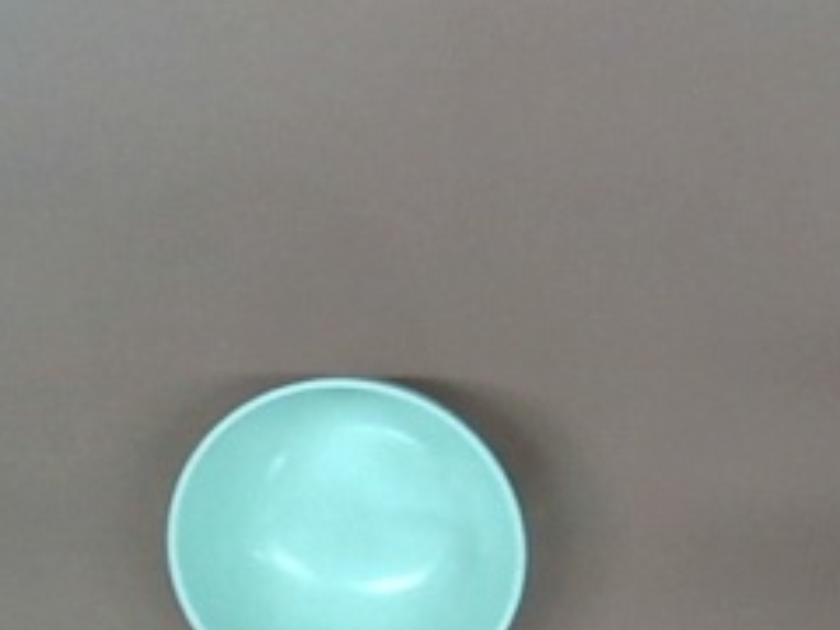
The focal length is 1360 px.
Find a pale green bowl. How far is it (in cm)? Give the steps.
Position in the image: (348, 547)
Endpoints: (169, 547), (523, 547)
Size in pixels = 523 - 169 = 354 px
Real size ≈ 13.7 cm
Distance = focal length × real size / size in pixels = 1360 × 13.7 / 354 = 52.6 cm
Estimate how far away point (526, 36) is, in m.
0.517
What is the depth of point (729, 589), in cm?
56.4
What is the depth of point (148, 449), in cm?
56.0
